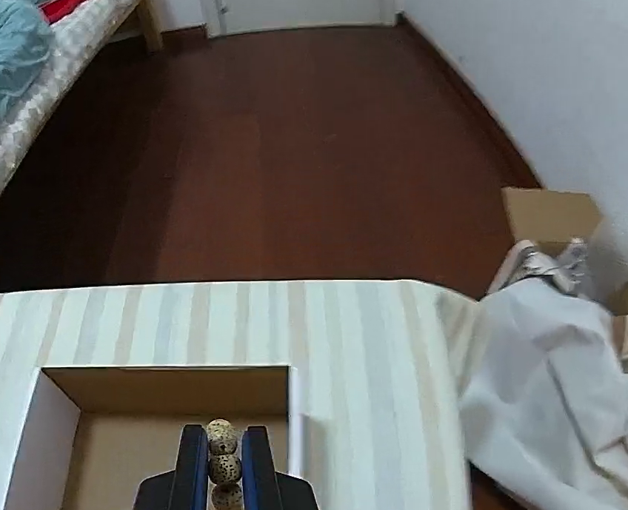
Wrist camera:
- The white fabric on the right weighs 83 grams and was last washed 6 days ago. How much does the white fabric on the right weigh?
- The white fabric on the right weighs 83 grams.
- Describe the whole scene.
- A gripper holds some speckled tan beads in a room with a dark reddish-brown wood floor. Near the camera is a surface covered in pale striped cloth, and part of a bed shows on the left. On the right, white fabric and cardboard lie near a white wall, and a pale door is at the far end.
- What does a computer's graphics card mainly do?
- It produces the images that are shown on the screen.
- Check whether the distance from the camera to pixel (211, 220) is below 60 cm.
- no
- the box at (152, 449) vs pixel (437, 313), which is further away
- pixel (437, 313)
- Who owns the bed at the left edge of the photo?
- Can't tell from the photo.
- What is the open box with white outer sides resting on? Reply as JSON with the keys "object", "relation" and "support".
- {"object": "open box", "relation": "on", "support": "striped cloth"}
